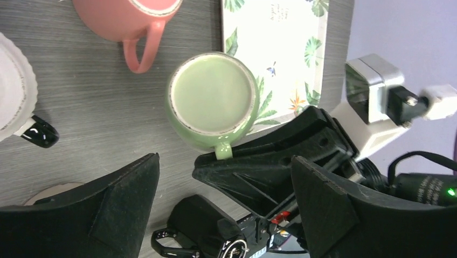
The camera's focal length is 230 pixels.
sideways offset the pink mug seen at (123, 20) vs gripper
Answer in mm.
Left by 89 mm.
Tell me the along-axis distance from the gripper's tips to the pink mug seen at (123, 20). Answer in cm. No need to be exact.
~12 cm.
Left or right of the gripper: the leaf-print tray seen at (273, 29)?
Right.
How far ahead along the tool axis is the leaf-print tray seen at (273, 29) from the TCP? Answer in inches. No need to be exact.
~13 in.
